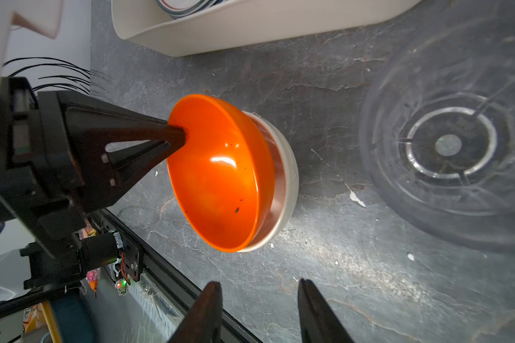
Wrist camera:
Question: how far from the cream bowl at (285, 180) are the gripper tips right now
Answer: Roughly 2.9 in.

